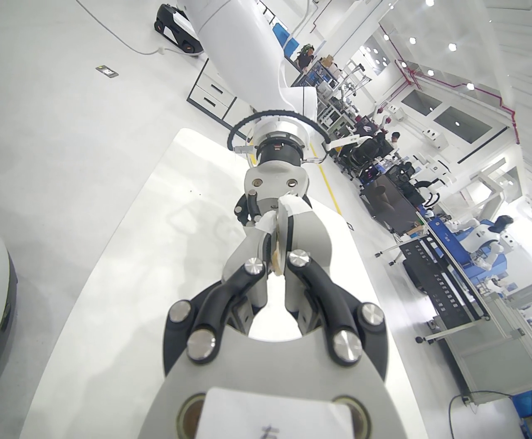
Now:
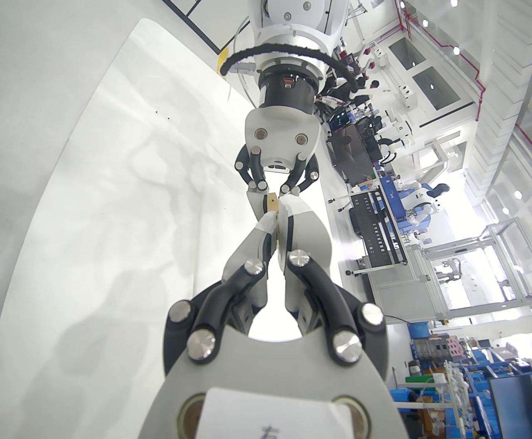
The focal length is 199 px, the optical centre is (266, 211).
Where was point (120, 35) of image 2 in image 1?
[172, 139]
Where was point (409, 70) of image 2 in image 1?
[428, 115]
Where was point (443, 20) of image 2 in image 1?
[448, 65]
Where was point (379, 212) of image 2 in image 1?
[438, 261]
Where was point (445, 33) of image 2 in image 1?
[453, 74]
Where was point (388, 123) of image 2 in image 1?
[420, 166]
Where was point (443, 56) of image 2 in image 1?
[458, 95]
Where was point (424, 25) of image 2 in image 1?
[431, 75]
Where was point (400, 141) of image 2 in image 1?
[438, 181]
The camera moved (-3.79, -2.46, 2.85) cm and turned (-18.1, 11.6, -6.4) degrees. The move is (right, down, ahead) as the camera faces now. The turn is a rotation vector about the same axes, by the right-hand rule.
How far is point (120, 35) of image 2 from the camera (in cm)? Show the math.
Match in image 1: (172, 139)
Lens distortion: too large to triangulate
Depth by eye ≈ 114.2 cm
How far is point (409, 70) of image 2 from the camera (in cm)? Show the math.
Match in image 1: (428, 115)
Lens distortion: too large to triangulate
Depth by eye ≈ 546.9 cm
